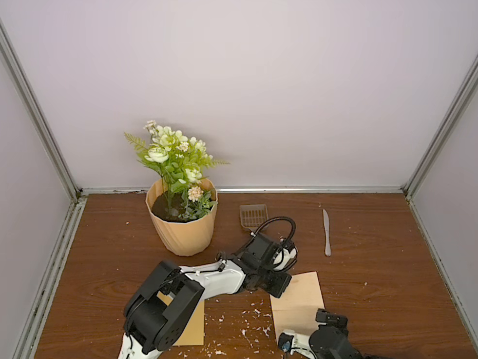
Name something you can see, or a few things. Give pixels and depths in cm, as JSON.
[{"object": "brown kraft envelope", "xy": [194, 330], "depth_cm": 91.0}, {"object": "artificial green white plant", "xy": [181, 165], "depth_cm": 88.1}, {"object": "beige ribbed flower pot", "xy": [181, 236], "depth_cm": 97.0}, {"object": "grey plastic knife", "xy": [327, 246], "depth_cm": 108.1}, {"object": "small brown slotted scoop", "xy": [254, 216], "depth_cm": 115.9}]
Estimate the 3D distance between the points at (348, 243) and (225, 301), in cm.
42.7
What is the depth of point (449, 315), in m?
0.94
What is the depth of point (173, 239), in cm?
97.9
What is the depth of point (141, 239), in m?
1.11
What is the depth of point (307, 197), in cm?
122.0
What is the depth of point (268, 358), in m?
0.87
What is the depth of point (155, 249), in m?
1.08
